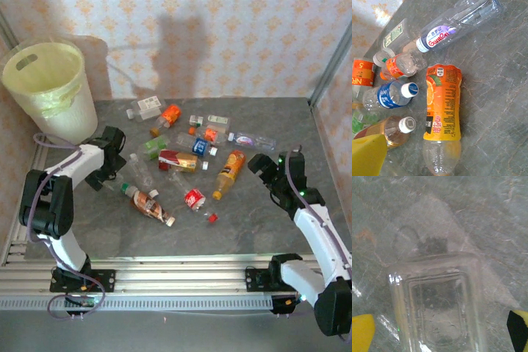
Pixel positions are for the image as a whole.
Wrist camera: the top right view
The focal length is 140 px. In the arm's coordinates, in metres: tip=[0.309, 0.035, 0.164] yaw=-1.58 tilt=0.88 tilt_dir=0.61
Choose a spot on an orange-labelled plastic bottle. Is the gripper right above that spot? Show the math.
Orange-labelled plastic bottle: at (443, 106)
Spot straight below the gripper: (515, 128)
Error right in the image ~ -0.093 m
Error up in the image ~ 0.034 m
Image right, in the arm's axes = (cos(yaw), sin(yaw)) = (cos(-1.58), sin(-1.58)) = (-0.009, -1.000)
Image up, in the arm's axes = (-sin(yaw), cos(yaw)) = (1.000, -0.009)
Move = error right * image right + error up * image up = -0.093 * (-0.009, -1.000) + 0.034 * (1.000, -0.009) = (0.035, 0.093) m
New position = tip + move = (0.309, 0.035) + (0.035, 0.093) = (0.344, 0.128) m
Length of the move = sqrt(0.035**2 + 0.093**2) = 0.099 m
Lined up (within 0.02 m)? 0.099 >= 0.02, so no
